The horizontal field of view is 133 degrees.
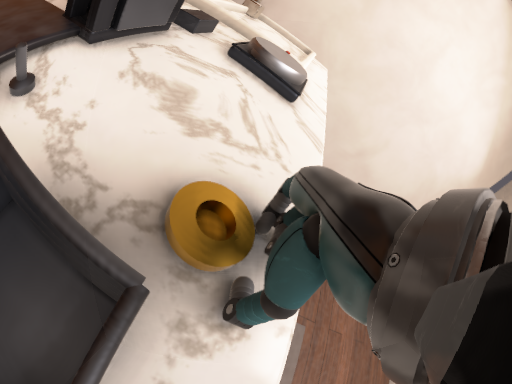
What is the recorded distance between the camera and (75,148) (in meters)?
0.13

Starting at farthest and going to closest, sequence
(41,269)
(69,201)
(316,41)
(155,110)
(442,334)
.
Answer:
(316,41), (155,110), (69,201), (41,269), (442,334)

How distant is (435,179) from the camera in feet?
5.21

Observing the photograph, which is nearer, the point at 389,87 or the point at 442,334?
the point at 442,334

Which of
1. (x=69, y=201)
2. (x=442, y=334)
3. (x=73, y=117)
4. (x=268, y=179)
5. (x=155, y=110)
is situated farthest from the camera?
(x=268, y=179)

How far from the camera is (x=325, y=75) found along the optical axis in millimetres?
964

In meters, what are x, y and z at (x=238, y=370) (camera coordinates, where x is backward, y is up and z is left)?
(-0.114, -0.120, 0.012)

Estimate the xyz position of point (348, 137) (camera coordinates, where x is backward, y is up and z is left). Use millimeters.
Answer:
(-1676, 452, -766)

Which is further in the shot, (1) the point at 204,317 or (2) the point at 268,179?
(2) the point at 268,179

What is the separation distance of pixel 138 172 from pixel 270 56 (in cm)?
34.1

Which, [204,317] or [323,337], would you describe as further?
[323,337]

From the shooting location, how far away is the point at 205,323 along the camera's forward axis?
12.3 centimetres

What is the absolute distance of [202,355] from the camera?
0.358 feet

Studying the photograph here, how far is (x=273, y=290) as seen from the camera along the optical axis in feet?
0.32

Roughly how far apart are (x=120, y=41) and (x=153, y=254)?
0.977 ft

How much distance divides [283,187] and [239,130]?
115 millimetres

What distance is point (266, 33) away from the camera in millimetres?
790

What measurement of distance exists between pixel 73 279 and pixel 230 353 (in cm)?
10.9

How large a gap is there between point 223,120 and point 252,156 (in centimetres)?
5.7

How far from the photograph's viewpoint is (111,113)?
0.528 ft

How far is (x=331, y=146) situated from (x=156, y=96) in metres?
1.77

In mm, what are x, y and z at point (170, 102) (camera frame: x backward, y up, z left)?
(-213, 97, 93)

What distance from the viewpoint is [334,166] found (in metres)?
1.89
